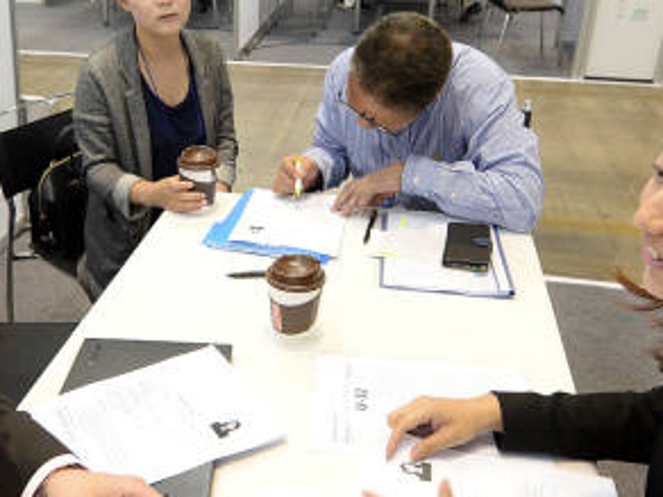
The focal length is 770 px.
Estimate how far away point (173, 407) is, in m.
1.194
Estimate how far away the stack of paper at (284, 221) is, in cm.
187.4
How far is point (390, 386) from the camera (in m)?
1.274
